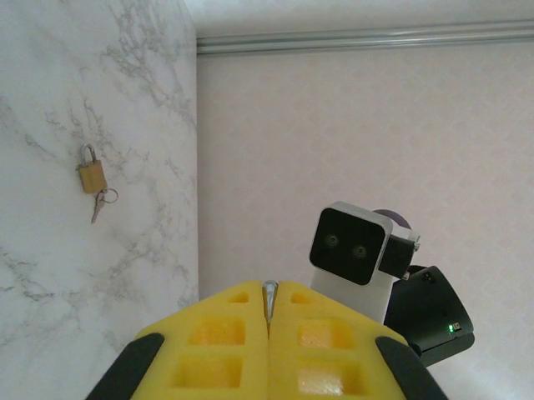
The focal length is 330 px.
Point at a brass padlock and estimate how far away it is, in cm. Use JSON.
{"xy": [92, 172], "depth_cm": 28.4}
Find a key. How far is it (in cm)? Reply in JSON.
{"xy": [98, 200], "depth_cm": 30.7}
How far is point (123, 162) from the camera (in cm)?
36.0
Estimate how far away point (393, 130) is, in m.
0.753
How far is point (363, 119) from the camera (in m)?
0.757
